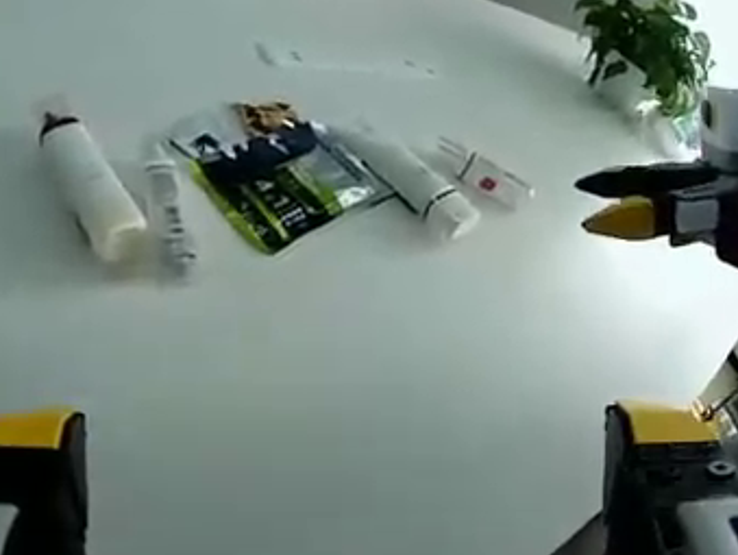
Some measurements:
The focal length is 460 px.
Pixel (691, 125): less than 50 centimetres from camera? Answer: nope
which one is more distant pixel (153, 397) or pixel (545, 516) Answer: pixel (545, 516)
Work out how much farther pixel (680, 303) lies from the camera than pixel (203, 364) does. Round it. Don't use digits. Answer: twenty-five centimetres
pixel (218, 138) or pixel (503, 27) nearer to camera Answer: pixel (218, 138)
Distance, pixel (691, 125) to pixel (203, 364)? Round it. Don't use digits. Answer: one hundred forty-seven centimetres
